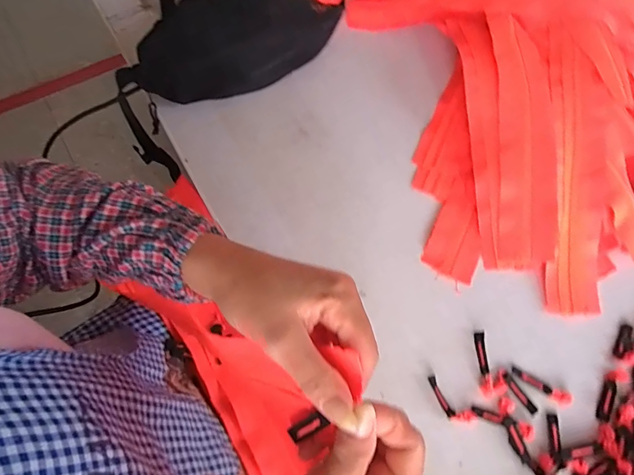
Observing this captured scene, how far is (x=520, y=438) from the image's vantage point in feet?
1.40

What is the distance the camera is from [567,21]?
20.91 inches

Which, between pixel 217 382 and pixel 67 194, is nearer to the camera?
pixel 67 194

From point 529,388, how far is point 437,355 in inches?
4.00

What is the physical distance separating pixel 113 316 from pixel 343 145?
35.4 centimetres

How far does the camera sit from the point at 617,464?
41.4 centimetres

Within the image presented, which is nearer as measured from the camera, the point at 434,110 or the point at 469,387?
the point at 469,387

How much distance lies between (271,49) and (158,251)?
0.36 m

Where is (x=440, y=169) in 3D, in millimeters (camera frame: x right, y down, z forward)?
(162, -88, 544)

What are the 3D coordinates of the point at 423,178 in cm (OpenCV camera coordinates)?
(13.8, -7.6, 54.0)

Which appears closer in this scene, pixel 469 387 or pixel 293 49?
pixel 469 387

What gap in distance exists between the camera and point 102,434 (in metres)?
0.27

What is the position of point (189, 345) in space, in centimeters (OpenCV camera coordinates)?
(-14.6, 12.3, 47.7)

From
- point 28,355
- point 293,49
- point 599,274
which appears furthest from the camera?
point 293,49

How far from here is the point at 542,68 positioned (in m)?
0.52

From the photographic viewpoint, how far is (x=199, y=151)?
21.76 inches

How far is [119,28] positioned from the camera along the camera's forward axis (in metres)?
0.65

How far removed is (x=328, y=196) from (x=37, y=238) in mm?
323

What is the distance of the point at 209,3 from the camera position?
0.56 m

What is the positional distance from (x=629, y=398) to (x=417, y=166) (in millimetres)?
345

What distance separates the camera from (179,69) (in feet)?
1.69

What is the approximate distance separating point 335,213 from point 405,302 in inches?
5.52

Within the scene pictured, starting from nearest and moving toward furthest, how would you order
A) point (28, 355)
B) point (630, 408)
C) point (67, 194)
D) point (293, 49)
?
point (28, 355)
point (67, 194)
point (630, 408)
point (293, 49)
